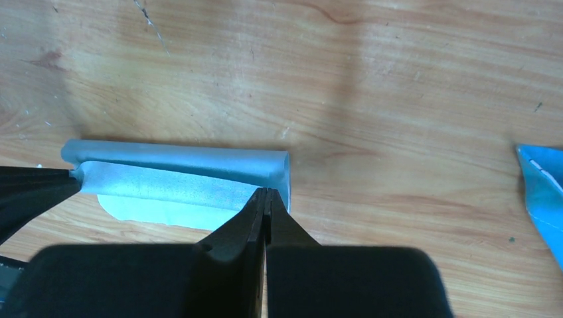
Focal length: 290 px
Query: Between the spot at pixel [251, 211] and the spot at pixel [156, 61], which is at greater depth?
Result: the spot at pixel [156, 61]
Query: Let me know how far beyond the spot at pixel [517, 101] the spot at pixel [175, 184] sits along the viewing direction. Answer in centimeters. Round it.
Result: 3 cm
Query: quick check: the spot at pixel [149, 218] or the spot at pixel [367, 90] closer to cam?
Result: the spot at pixel [367, 90]
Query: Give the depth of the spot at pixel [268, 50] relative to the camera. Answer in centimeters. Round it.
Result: 14 cm
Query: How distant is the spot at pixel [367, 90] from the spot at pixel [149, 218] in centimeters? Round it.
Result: 17 cm
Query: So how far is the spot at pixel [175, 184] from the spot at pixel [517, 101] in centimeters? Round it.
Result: 18 cm
